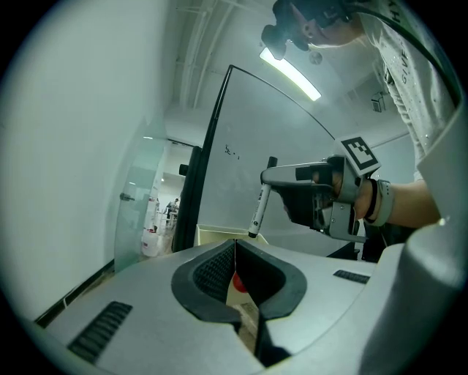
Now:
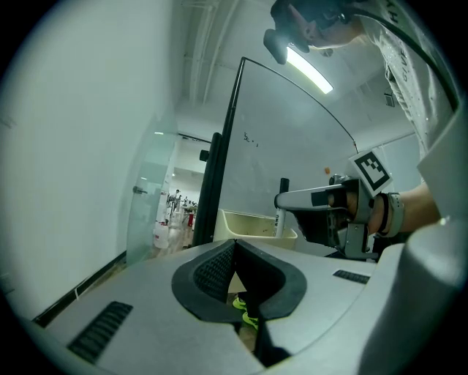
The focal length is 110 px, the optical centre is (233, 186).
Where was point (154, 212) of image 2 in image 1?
[142, 219]
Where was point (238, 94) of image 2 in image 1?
[221, 104]
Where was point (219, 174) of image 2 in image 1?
[198, 188]
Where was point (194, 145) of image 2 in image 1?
[184, 150]
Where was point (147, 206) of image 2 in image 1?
[135, 213]
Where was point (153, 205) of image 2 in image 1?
[141, 211]
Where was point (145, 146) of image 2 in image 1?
[134, 151]
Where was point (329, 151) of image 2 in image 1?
[314, 158]
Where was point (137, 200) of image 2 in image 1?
[124, 206]
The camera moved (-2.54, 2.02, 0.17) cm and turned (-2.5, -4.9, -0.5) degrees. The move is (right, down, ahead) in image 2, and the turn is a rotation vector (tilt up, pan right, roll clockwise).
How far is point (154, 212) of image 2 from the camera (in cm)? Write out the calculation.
Same point in image 1: (142, 219)
Lens distortion: too large to triangulate
Depth by eye ≈ 170.7 cm
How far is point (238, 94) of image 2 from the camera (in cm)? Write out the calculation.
Same point in image 1: (221, 104)
Lens distortion: too large to triangulate
Depth by eye ≈ 30.6 cm
